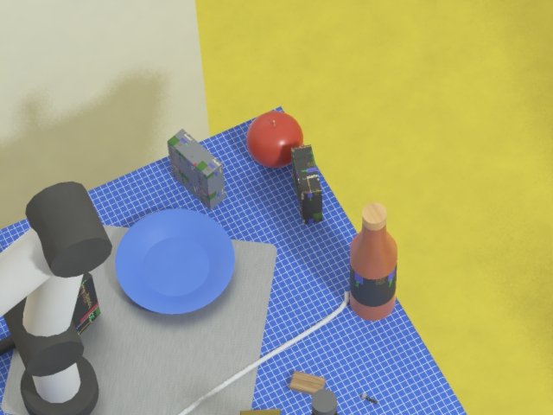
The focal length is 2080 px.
Prompt: Please tell me the depth of the plate located at <174, 261> as seen from the camera.
A. 1.27 m B. 2.76 m
Response: B.

Prompt: Give the depth of the surface at <102, 34> relative to the camera.
A. 6.53 m B. 3.12 m
Response: B.

Prompt: At what distance from the camera does the bottle located at <373, 266> appear?
A. 1.67 m B. 2.59 m C. 1.08 m
Response: B.

Prompt: At what distance from the camera does the box located at <196, 169> appear?
A. 1.92 m B. 2.74 m
Response: B.

Prompt: Between the block located at <306, 383> and the surface at <391, 146>, which is further from where the shot was taken?
A. the surface at <391, 146> B. the block located at <306, 383>
Response: A.

